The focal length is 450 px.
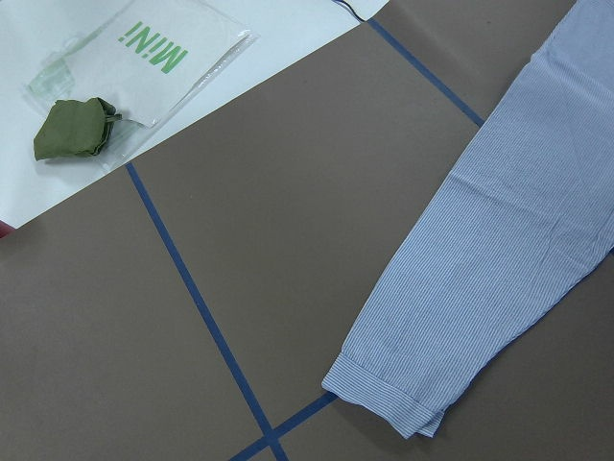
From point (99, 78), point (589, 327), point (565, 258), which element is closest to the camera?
point (589, 327)

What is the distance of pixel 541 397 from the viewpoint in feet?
1.380

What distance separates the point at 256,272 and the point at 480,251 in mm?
250

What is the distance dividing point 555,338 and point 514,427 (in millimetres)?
97

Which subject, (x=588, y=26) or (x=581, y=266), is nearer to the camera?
(x=581, y=266)

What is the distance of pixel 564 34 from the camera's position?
583mm

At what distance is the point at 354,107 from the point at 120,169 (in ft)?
1.071

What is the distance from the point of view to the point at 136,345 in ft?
1.647

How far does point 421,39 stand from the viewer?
61.8 centimetres

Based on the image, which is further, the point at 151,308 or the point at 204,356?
the point at 151,308

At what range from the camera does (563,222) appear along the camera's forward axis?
0.484 metres

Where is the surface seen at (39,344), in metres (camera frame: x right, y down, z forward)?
(-0.313, 0.130, 0.520)

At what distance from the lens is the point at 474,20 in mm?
618

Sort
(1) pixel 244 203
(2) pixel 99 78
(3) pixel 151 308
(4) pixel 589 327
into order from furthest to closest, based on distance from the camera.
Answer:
(2) pixel 99 78 > (1) pixel 244 203 > (3) pixel 151 308 > (4) pixel 589 327

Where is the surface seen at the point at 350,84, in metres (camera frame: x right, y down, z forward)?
(0.059, -0.202, 0.606)

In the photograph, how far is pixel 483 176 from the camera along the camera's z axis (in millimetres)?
520

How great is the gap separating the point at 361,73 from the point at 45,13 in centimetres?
74.2

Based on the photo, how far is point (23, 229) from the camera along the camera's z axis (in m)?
0.590

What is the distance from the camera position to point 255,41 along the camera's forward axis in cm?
80.8

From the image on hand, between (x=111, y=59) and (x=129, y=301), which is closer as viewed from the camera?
(x=129, y=301)

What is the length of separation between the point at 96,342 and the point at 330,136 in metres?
0.374

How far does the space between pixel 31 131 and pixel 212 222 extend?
478 millimetres

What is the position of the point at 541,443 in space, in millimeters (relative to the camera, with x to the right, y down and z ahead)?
(214, 192, 406)
